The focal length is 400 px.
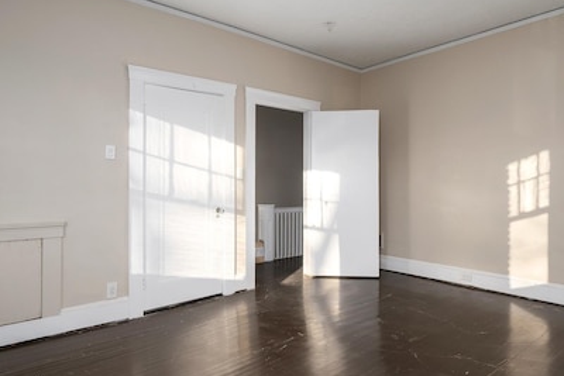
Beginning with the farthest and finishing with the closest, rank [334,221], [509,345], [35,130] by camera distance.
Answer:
[334,221] > [35,130] > [509,345]

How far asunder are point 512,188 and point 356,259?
1994mm

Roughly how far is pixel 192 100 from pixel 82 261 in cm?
175

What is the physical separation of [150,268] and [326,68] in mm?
3318

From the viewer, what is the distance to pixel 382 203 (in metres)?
5.38

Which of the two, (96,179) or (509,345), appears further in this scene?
(96,179)

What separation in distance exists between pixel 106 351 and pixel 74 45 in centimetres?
240

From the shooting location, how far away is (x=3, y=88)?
3.18m

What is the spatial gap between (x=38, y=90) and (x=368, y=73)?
399cm

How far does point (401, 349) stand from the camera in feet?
8.89

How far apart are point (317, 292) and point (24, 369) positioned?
260 centimetres

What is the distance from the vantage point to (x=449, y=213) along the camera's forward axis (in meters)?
4.54

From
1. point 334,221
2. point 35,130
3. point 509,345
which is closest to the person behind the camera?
point 509,345

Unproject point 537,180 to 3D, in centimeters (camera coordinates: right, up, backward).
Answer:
(258, 7, -372)

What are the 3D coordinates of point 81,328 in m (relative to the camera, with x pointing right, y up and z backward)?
(-1.61, -1.15, -3.42)

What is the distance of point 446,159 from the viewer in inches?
180

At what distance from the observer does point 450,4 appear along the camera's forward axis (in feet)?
11.8

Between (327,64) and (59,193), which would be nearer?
(59,193)

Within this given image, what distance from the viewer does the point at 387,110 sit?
17.5ft

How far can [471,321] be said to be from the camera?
321cm

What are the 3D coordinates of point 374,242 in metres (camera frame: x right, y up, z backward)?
(1.18, -0.69, -4.86)

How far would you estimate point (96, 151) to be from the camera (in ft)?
11.6

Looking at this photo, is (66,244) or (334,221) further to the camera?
(334,221)
